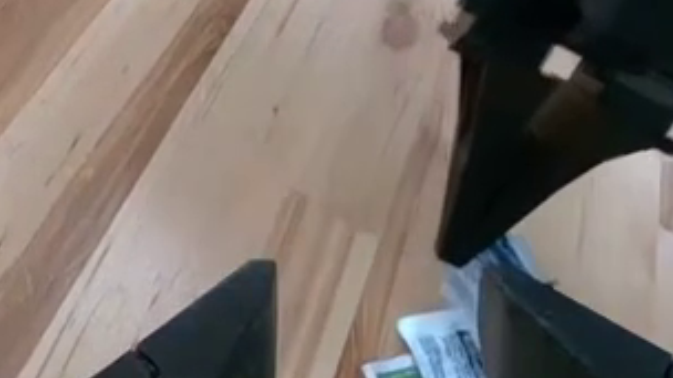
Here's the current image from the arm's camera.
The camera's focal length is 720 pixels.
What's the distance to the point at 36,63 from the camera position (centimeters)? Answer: 24.1 cm
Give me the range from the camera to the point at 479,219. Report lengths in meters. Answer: 0.237 m
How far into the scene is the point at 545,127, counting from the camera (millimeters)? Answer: 225 mm
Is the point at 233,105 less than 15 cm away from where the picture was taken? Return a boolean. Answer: false
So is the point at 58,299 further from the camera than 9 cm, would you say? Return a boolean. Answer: true
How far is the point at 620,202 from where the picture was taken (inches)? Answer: 13.7 in
